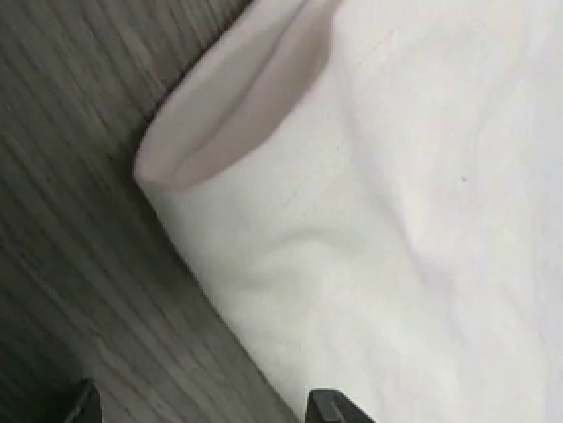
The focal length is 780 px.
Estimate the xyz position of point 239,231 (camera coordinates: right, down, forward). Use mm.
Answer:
(-8, 4, 154)

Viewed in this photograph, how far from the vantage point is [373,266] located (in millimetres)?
201

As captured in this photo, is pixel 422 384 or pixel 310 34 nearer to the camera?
pixel 310 34

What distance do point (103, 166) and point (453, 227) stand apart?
128mm

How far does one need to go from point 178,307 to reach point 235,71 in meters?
0.049

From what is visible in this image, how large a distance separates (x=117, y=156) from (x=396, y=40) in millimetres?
77

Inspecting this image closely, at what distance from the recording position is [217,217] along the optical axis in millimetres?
149

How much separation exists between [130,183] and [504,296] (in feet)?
0.590

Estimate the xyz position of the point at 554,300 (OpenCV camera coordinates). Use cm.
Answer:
(11.8, 3.9, 34.3)

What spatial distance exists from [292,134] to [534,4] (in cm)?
10.3

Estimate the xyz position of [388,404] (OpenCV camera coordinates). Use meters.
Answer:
(0.033, 0.060, 0.237)

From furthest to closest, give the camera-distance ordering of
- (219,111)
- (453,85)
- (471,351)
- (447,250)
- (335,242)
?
(471,351) > (447,250) > (453,85) > (335,242) > (219,111)

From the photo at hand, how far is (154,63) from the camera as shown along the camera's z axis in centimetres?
13.9

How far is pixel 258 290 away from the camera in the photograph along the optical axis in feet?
0.546

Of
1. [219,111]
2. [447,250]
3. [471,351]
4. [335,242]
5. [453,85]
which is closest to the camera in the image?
[219,111]

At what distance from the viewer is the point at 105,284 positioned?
14.3cm

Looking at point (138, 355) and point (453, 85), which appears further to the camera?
point (453, 85)

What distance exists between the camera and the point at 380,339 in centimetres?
21.6

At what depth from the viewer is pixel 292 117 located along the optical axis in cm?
15.7

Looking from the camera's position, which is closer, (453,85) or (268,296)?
(268,296)

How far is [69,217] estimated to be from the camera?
0.133 meters

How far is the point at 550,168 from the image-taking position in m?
0.287

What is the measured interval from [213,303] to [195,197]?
31 millimetres
